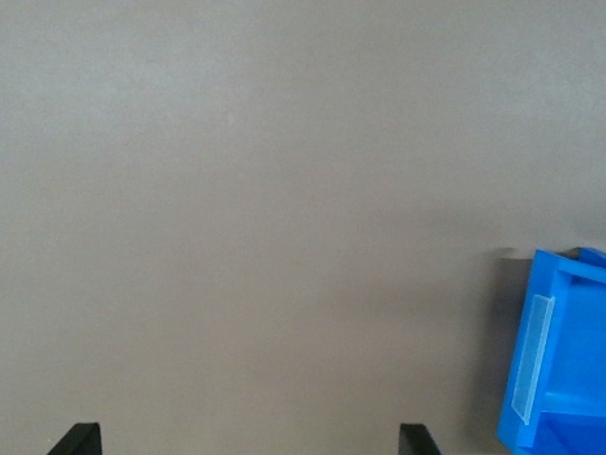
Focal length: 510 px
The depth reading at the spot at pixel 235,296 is 62 centimetres.
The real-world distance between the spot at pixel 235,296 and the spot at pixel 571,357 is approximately 43 centimetres.
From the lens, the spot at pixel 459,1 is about 56 centimetres away.
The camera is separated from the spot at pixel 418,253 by 61 centimetres.
